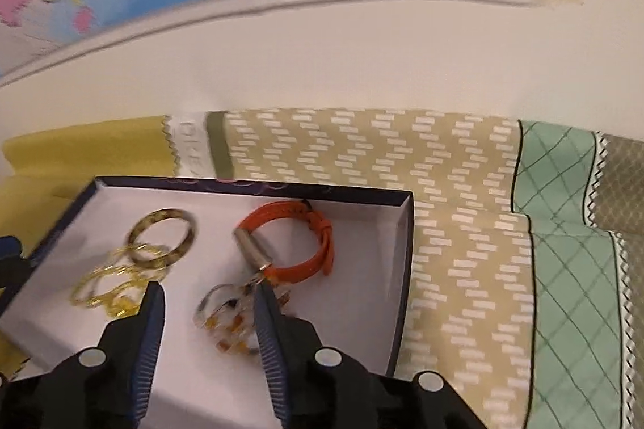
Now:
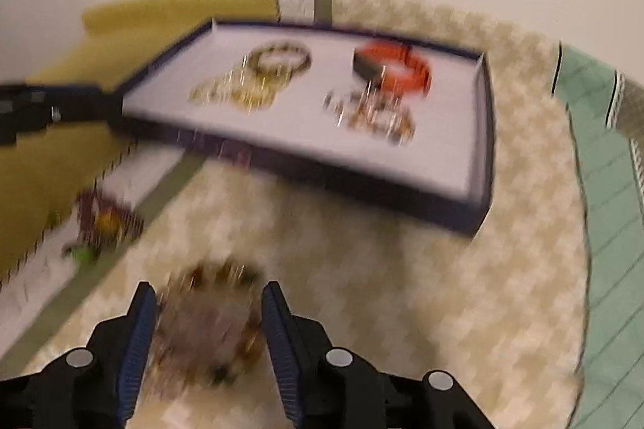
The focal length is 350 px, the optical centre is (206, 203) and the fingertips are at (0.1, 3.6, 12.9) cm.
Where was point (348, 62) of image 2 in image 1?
[231, 239]
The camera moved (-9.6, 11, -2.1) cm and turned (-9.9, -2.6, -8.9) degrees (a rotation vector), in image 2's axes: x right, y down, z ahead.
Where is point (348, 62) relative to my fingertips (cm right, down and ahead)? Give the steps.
Same point in image 1: (231, 239)
Lens distortion: too large to triangulate
Depth by eye: about 28.4 cm
Right of the camera: about 13.1 cm
Down from the camera: about -13.0 cm
From the fingertips = (right, down, depth) - fingertips = (13.1, -13.0, 28.4) - (0.1, 3.6, 12.9) = (13.0, -16.6, 15.5) cm
Between the fingers? no
